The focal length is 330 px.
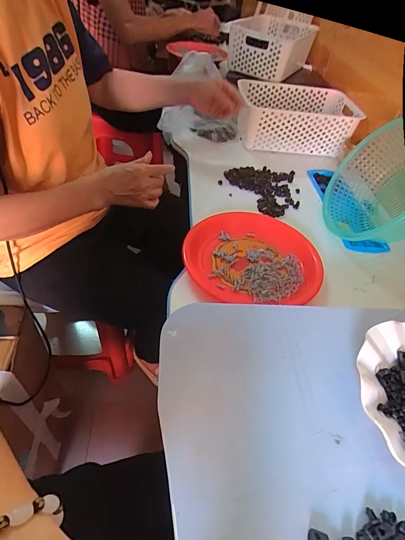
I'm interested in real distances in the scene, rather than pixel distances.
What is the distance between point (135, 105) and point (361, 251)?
1.918 feet

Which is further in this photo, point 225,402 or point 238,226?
point 238,226

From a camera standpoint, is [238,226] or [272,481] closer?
[272,481]

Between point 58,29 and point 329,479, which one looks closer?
point 329,479

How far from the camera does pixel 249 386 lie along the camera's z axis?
34.4cm

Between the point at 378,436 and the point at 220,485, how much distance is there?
0.165 m

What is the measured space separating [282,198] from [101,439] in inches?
31.67

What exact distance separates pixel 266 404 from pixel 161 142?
1067 mm

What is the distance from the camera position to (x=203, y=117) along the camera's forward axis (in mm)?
807

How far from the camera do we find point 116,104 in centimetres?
75.1

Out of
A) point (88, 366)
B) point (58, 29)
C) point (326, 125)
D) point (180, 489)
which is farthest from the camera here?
point (88, 366)

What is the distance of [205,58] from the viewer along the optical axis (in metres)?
0.811

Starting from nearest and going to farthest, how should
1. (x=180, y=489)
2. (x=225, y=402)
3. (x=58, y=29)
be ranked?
(x=180, y=489) → (x=225, y=402) → (x=58, y=29)

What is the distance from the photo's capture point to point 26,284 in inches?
25.25

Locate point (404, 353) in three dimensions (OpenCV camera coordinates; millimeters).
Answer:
(229, 95, 373)

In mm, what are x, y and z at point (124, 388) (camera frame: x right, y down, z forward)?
(-241, 365, 1013)

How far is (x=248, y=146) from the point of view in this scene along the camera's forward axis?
82.4 centimetres

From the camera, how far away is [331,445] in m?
0.317

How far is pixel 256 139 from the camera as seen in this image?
788 millimetres

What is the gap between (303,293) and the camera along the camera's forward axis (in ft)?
1.661

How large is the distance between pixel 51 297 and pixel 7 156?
0.882 feet

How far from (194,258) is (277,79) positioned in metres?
0.652

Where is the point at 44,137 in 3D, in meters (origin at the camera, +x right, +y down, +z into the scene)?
(-0.267, -0.224, 0.554)
